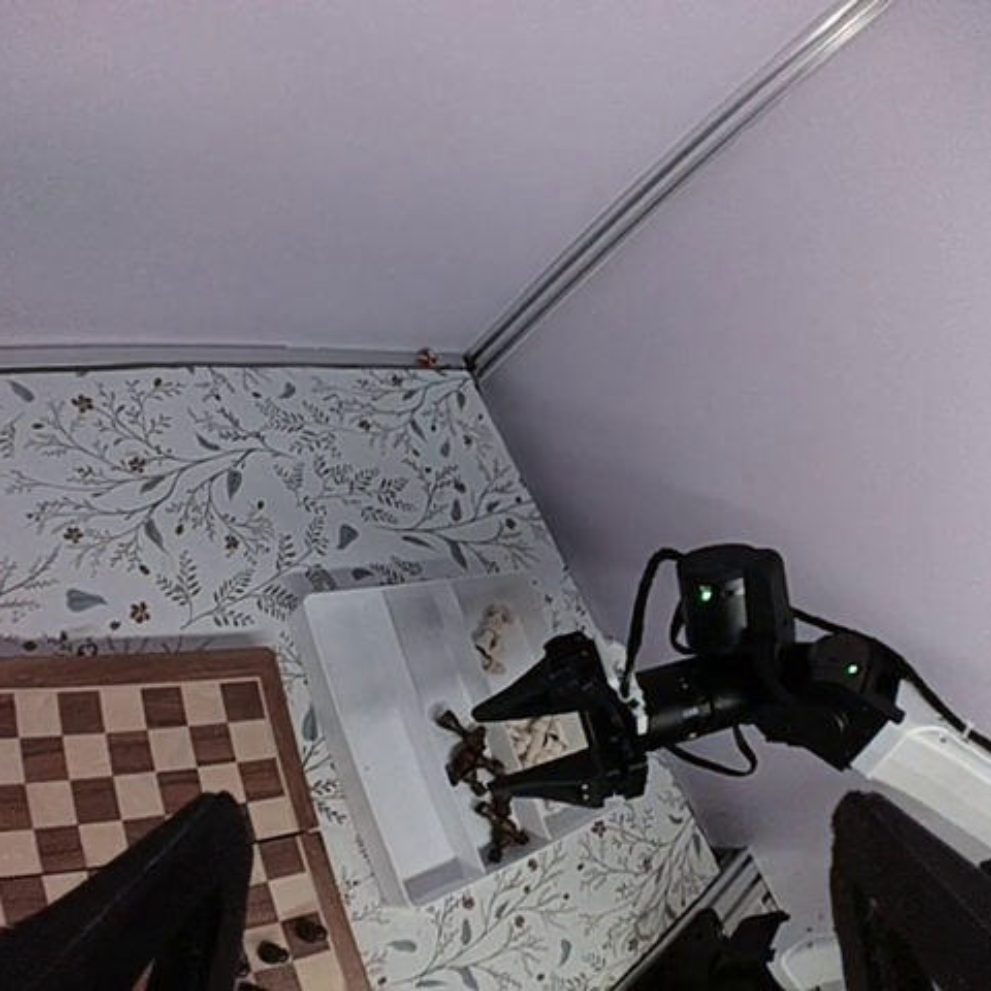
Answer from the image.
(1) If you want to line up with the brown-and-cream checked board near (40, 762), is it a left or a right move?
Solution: Left
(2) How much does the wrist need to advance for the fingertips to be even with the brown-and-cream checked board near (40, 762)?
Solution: 0.174 metres
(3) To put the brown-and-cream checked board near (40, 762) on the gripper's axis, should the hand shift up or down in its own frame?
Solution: Down
